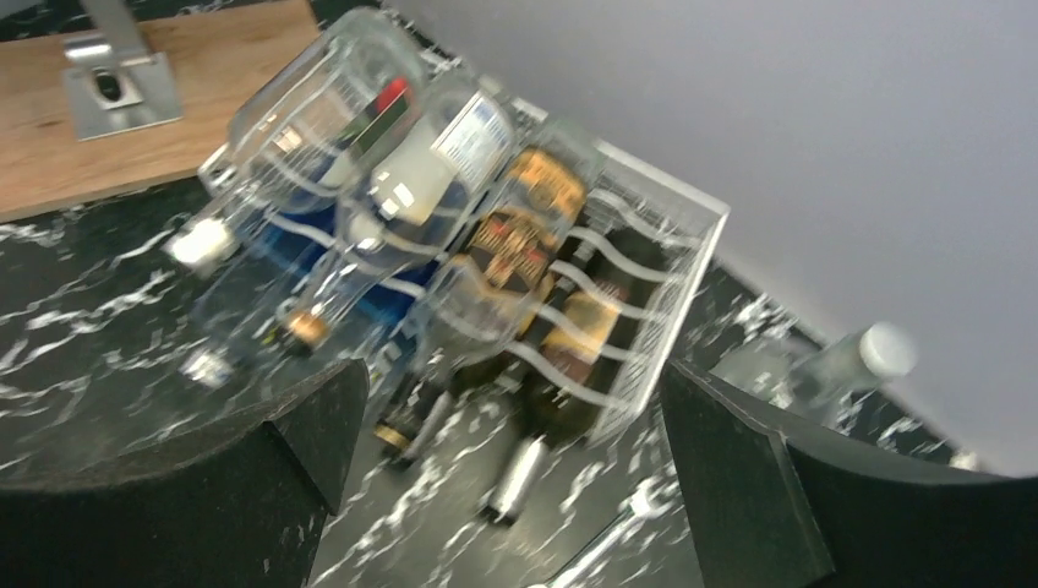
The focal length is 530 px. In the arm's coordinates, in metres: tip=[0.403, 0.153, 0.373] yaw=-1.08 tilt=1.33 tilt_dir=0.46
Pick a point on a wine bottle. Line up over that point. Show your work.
Wine bottle: pixel (477, 303)
Going straight down, the gripper lands at: (452, 497)
Error right in the picture ≈ 0.004 m
Error up in the picture ≈ 0.107 m
Picture right, in the arm's axes = (cos(yaw), sin(yaw)) = (cos(-1.08), sin(-1.08)) = (0.471, -0.882)
Picture up, in the arm's axes = (-sin(yaw), cos(yaw)) = (0.882, 0.471)
Move = error right × picture right + error up × picture up = 0.004 × (0.471, -0.882) + 0.107 × (0.882, 0.471) = (0.096, 0.047) m
Target = tip + move = (0.403, 0.153) + (0.096, 0.047) = (0.499, 0.200) m
Distance to move = √(0.096² + 0.047²) = 0.107 m
Lined up already (within 0.02 m)? 0.107 ≥ 0.02, so no
